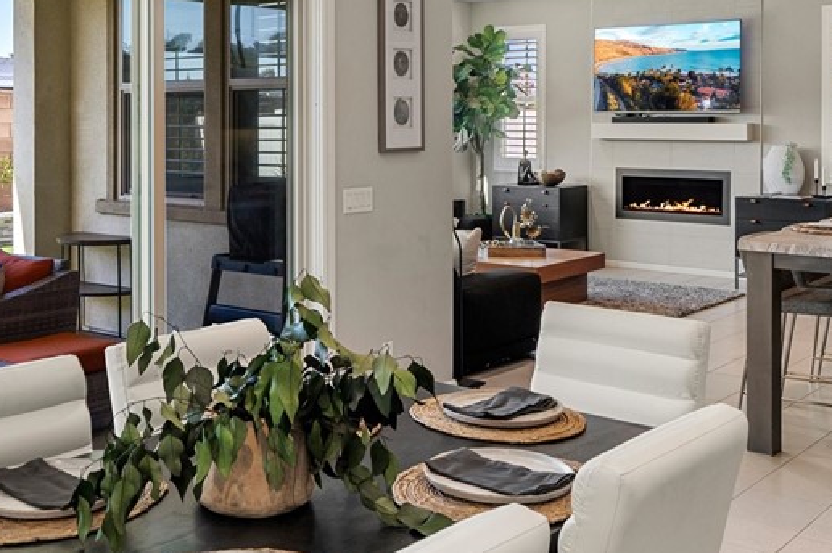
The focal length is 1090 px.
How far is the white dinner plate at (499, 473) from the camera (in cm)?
199.0
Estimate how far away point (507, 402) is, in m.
2.449
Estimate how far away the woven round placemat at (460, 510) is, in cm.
194.5
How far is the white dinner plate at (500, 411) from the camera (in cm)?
238.0
